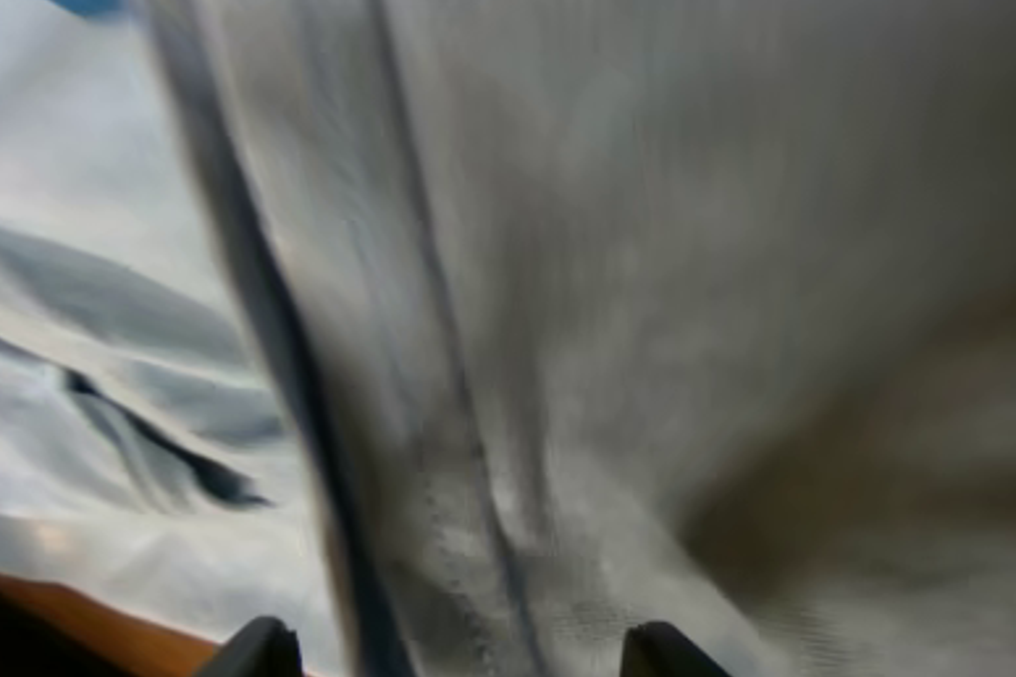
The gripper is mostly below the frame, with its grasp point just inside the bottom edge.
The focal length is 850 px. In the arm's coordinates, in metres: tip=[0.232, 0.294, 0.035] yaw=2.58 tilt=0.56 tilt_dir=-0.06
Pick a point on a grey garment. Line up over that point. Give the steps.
Grey garment: at (775, 184)
Spot straight below the gripper: (538, 532)
Error right in the image ≈ 0.016 m
Error up in the image ≈ 0.049 m
Image right, in the arm's axes = (cos(yaw), sin(yaw)) = (cos(2.58), sin(2.58)) = (-0.846, 0.533)
Image up, in the arm's axes = (-sin(yaw), cos(yaw)) = (-0.533, -0.846)
Move = error right × image right + error up × image up = 0.016 × (-0.846, 0.533) + 0.049 × (-0.533, -0.846) = (-0.040, -0.033) m
Goal = tip + move = (0.232, 0.294) + (-0.040, -0.033) = (0.192, 0.261) m
Length of the move = √((-0.040)² + (-0.033)²) = 0.052 m
Lined up to begin with (within 0.02 m)? 0.052 ≥ 0.02, so no
